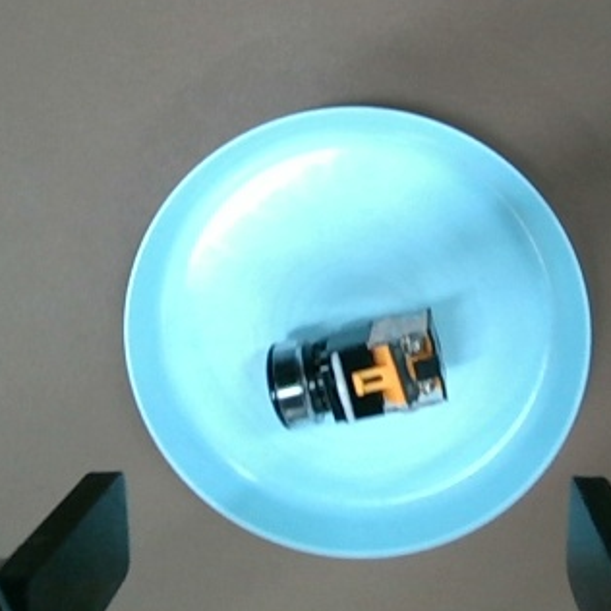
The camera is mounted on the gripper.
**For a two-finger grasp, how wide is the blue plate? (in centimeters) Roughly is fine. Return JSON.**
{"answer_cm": 18}

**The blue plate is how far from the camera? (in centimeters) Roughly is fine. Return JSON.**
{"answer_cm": 30}

